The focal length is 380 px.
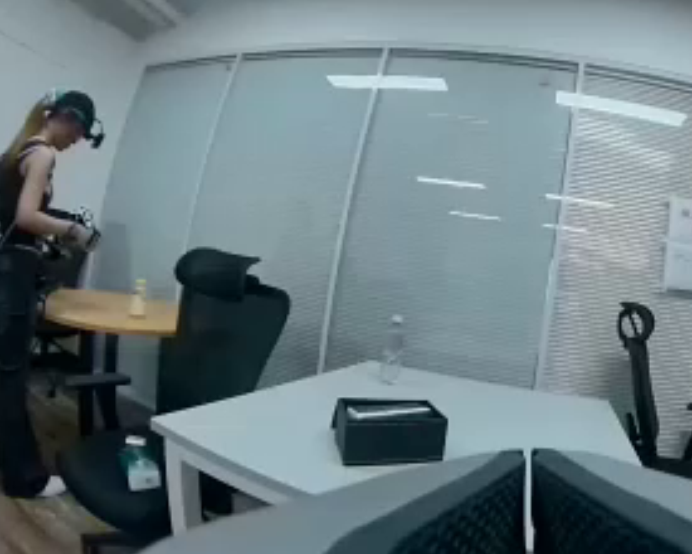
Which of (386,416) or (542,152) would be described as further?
(542,152)

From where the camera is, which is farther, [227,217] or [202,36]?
[202,36]

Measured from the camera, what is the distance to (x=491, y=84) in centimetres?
178.2

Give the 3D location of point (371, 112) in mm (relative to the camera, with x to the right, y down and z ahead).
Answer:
(93, -909, 2080)

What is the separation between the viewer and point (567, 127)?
1.572 meters

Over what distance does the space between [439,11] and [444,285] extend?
166.0cm

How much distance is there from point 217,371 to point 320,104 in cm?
160.2

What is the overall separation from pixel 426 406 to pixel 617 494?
76.5 cm

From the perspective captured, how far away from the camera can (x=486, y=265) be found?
1.700 meters

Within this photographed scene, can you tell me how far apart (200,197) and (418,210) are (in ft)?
4.903

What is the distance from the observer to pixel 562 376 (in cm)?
149.1

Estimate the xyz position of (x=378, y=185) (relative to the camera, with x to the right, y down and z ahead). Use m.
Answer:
(0.153, -0.477, 2.006)

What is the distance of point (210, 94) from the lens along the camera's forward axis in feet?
8.918

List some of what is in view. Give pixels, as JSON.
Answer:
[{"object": "person", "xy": [28, 258]}]

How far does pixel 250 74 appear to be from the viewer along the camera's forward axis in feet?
8.414

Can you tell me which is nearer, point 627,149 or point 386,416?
point 386,416

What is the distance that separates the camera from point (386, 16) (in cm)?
215.8

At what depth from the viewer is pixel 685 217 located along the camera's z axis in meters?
1.258
